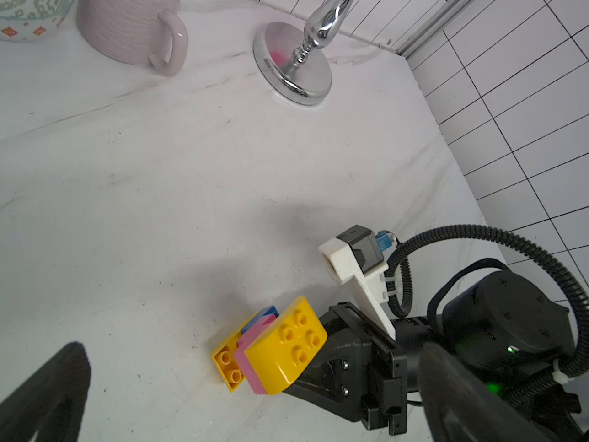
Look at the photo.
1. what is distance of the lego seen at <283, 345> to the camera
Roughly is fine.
21 centimeters
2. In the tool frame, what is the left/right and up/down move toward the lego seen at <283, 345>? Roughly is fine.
2 centimeters to the right, 10 centimeters down
